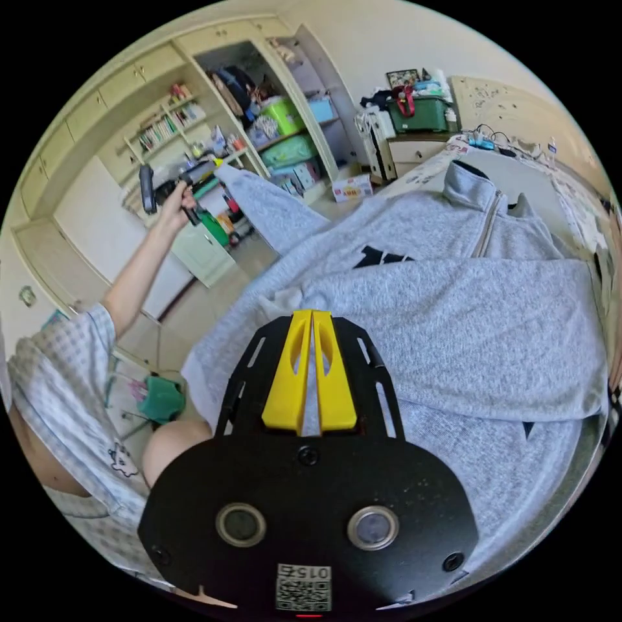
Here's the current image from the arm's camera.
Is point (247, 324) in front of point (260, 409), as seen from the camera? Return a boolean.
false
Compute the depth of point (430, 299) in camera coordinates. (Unit: cm)
30.4 centimetres
Is point (402, 345) farther from the camera than point (229, 241), or is it the other way around?
point (229, 241)
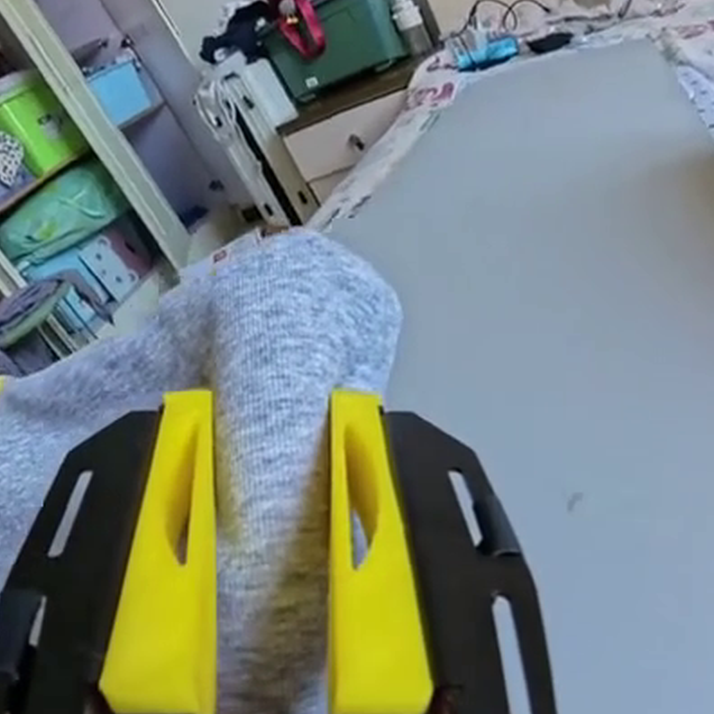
Is point (666, 345) in front of point (693, 244), as seen from the camera? Return a boolean.
true
Compute the depth of point (458, 395) in camera coordinates. (Unit: cm)
46.0 centimetres
Is point (148, 54) farther from the camera than point (338, 136), or is it the other way around?
point (148, 54)
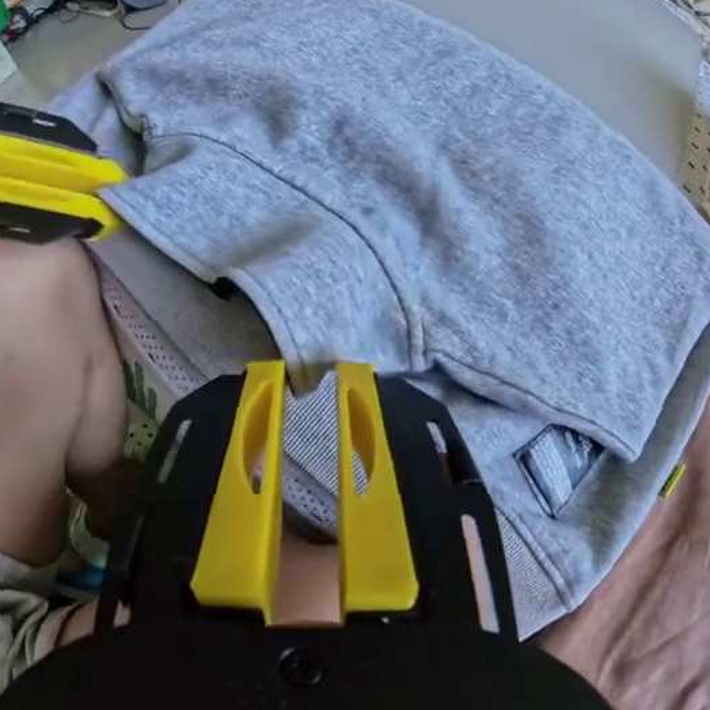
Is point (277, 686) in front of point (403, 573), as seen from the camera? Return a boolean.
true
Compute the depth of point (246, 669) in camera coordinates. (Unit: cm)
4.1 centimetres
Is point (384, 543) farther from the camera than point (110, 646), or is it the other way around?
point (384, 543)
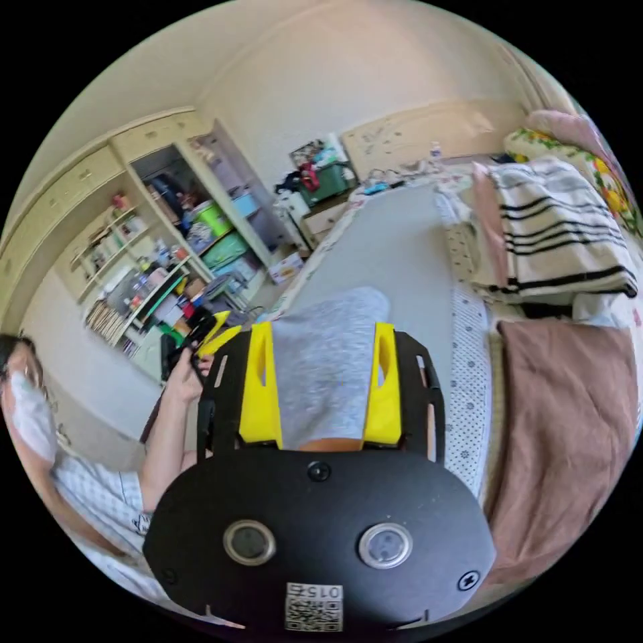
Is point (205, 182) in front of point (270, 218), as seen from the camera? Return a boolean.
true
Compute the depth of point (207, 220) in camera coordinates. (Unit: cm)
255.4 centimetres
Is point (431, 219) farther from the camera than point (239, 175), or is it the other way around?
point (239, 175)
